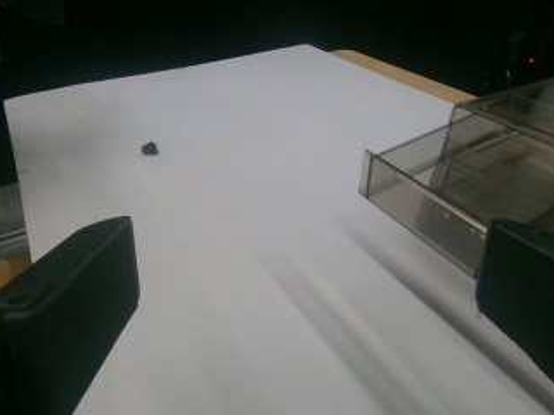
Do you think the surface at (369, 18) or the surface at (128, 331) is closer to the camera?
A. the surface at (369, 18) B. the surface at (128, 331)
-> B.
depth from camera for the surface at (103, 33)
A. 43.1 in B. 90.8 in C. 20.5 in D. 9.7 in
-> A.
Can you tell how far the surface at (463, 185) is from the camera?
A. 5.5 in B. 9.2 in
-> B.
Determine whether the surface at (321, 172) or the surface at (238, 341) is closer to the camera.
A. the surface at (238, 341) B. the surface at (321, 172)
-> A.
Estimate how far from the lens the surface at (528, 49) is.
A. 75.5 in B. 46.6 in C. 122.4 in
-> A.
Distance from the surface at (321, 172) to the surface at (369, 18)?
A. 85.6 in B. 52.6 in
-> B.
